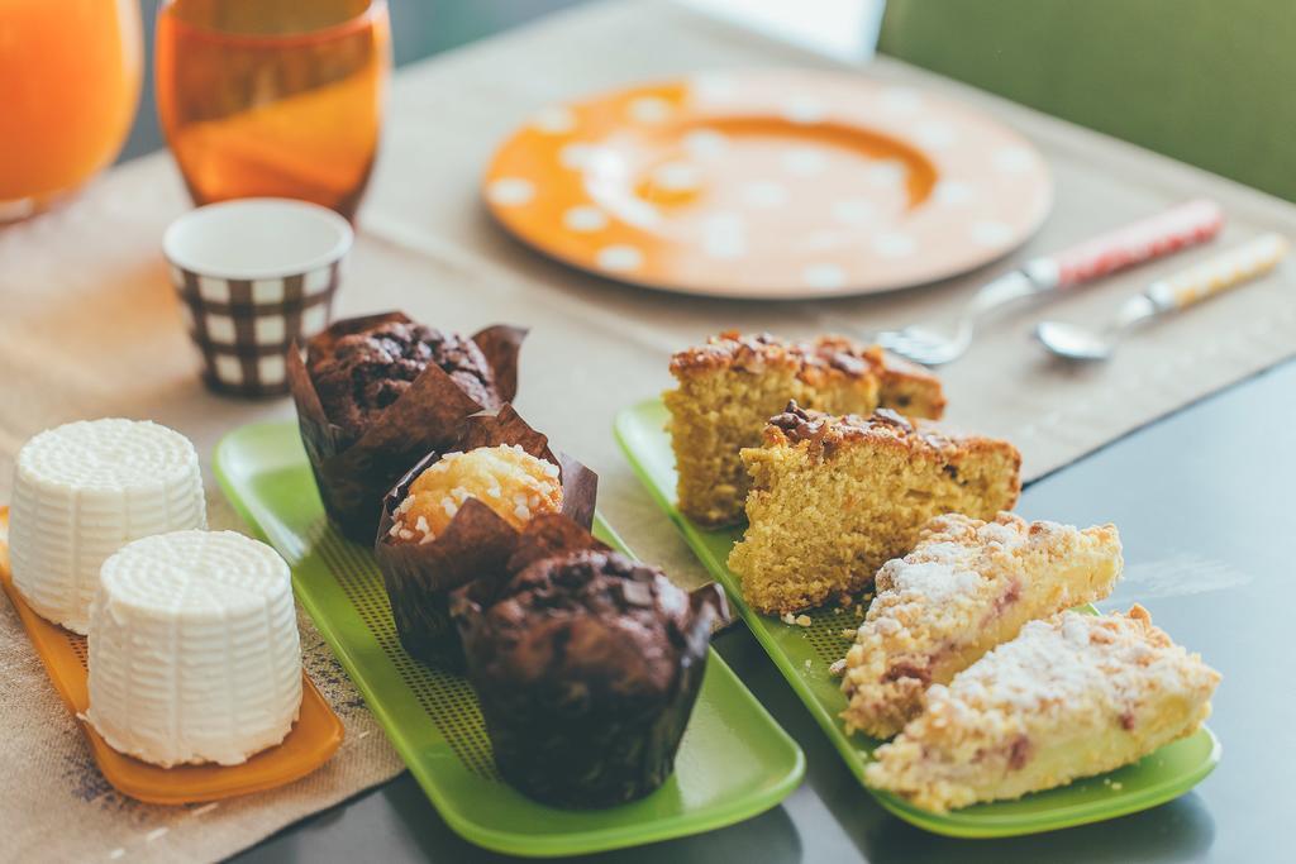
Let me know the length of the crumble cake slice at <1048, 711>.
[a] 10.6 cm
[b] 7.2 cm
a
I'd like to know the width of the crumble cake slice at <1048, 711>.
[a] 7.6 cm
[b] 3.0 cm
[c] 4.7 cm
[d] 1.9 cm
c
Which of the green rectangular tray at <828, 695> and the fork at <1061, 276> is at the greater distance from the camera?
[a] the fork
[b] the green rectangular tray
a
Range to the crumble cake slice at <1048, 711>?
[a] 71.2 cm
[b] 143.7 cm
a
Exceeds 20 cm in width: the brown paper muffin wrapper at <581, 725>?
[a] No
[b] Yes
a
